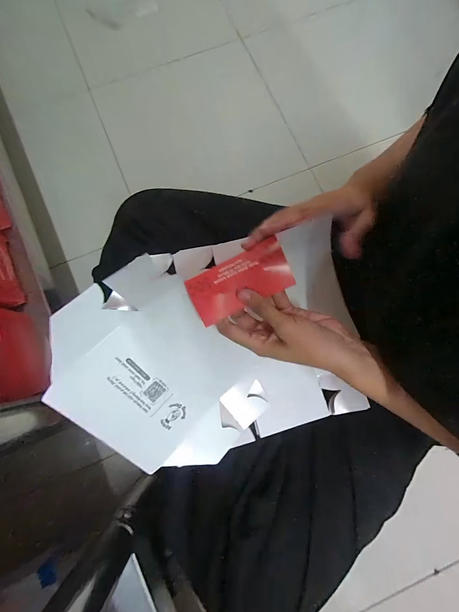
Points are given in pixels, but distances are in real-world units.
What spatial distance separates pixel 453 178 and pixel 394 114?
2.379 ft

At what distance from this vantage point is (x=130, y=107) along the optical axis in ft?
2.28

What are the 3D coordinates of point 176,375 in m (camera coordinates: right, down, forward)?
(-0.066, 0.086, 0.344)

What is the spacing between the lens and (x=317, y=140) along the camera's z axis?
2.851 ft

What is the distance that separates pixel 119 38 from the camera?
0.75 metres

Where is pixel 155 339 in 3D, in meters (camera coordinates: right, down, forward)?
(-0.085, 0.039, 0.319)

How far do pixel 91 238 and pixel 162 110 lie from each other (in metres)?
0.38

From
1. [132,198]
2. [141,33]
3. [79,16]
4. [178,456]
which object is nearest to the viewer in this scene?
[178,456]

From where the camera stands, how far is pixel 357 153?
635 mm

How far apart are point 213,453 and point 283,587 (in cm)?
15.6

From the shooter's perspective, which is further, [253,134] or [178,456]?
[253,134]

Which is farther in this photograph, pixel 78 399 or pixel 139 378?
pixel 139 378

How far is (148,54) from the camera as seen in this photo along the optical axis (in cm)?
82.9

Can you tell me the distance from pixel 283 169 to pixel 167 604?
1.07 m

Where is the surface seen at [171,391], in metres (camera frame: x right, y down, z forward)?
(-0.072, 0.106, 0.341)

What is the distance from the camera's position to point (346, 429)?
396 mm

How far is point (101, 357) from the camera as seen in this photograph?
288 millimetres

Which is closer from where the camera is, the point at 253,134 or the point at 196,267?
the point at 196,267

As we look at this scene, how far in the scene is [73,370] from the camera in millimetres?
275

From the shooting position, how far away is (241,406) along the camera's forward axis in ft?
1.27

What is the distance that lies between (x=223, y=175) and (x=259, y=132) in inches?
6.64

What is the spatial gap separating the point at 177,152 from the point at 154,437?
2.554 feet

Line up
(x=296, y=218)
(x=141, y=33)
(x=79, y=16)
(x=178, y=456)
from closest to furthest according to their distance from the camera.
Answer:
(x=296, y=218) → (x=178, y=456) → (x=79, y=16) → (x=141, y=33)
